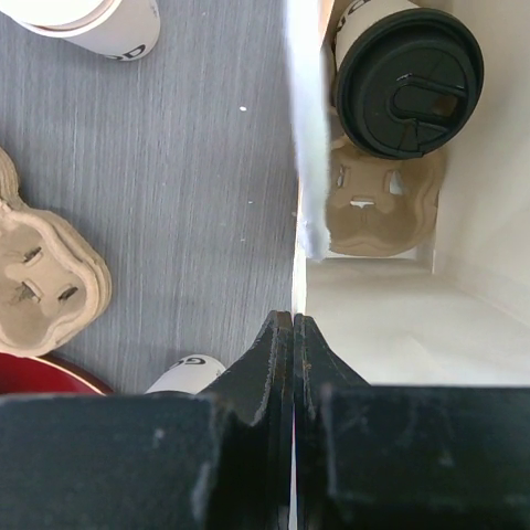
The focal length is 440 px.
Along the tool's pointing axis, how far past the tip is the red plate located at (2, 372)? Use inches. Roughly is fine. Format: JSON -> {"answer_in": 4}
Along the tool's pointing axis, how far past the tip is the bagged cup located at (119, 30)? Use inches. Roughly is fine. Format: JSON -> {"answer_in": 9}
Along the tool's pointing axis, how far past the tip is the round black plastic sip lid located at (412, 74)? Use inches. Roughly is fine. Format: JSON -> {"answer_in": 6}
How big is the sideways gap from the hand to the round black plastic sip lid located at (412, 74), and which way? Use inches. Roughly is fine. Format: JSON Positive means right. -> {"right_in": 3}
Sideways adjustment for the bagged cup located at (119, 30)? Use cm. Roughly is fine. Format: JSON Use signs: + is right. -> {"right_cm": -12}
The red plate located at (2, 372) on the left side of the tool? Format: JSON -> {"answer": true}
